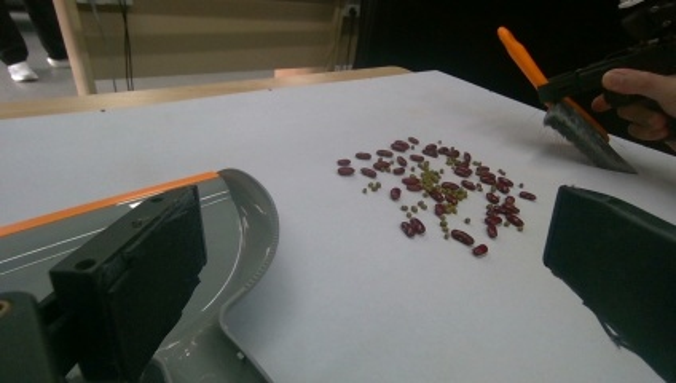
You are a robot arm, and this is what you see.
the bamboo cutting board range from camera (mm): No bamboo cutting board in view
pixel of the brush: (569,112)
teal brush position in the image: Teal brush not found
